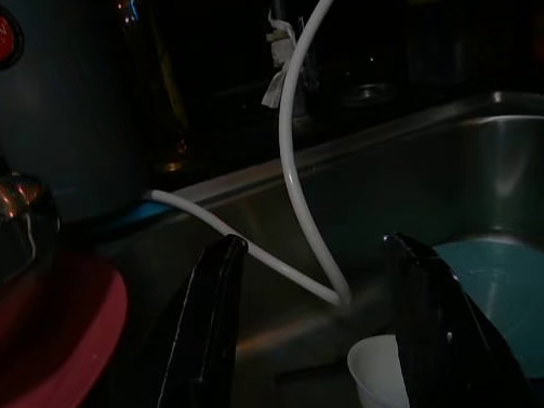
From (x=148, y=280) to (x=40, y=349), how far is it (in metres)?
0.19

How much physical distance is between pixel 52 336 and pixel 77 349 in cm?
2.2

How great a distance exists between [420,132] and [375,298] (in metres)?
0.20

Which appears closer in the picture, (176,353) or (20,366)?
(176,353)

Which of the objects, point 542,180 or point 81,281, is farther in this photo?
point 542,180

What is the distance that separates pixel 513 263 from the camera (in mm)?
514

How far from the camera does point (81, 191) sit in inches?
14.39

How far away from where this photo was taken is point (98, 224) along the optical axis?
16.01 inches

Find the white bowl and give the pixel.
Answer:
(395, 390)

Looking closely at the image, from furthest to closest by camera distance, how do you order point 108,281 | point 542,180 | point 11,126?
point 542,180 > point 11,126 > point 108,281

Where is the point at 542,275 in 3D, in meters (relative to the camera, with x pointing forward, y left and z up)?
(0.489, -0.303, -0.080)

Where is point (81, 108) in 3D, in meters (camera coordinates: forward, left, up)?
(0.351, 0.150, 0.075)

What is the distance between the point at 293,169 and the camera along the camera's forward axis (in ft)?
1.07

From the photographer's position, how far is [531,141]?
1.600 ft

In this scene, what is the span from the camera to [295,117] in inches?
19.73

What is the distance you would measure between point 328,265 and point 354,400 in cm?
17.3

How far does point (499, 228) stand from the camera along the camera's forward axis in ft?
1.77

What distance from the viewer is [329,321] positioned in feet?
1.66
